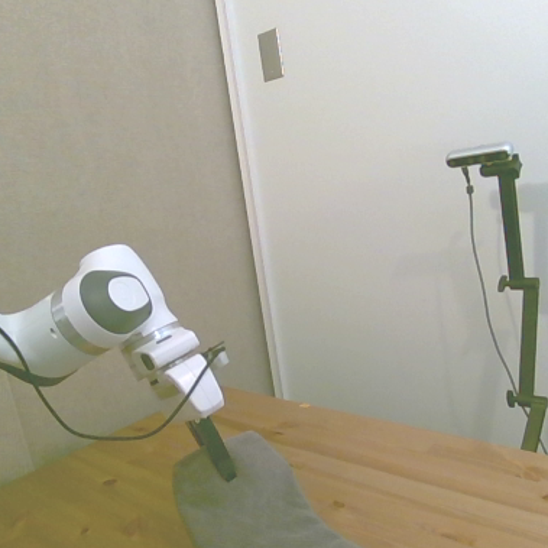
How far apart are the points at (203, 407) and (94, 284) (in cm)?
19.2
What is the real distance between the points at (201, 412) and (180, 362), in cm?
6.8
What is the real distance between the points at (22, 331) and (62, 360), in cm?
5.8
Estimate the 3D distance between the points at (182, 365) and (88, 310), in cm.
12.9
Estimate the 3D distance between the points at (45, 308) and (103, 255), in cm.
10.5
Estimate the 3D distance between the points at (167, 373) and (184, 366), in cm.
2.3
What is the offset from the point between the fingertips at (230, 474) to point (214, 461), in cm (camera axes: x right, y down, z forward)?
-2.0, -2.1, -1.0
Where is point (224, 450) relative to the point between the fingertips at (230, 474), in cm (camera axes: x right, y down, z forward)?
-0.7, -3.6, -0.9
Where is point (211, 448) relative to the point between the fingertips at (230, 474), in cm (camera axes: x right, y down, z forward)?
-2.3, -4.0, -1.8
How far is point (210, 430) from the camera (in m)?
0.770
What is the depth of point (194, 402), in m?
0.688
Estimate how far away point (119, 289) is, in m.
0.676
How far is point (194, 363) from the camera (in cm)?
70.3
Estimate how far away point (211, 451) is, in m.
0.769
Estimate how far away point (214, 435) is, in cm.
77.2
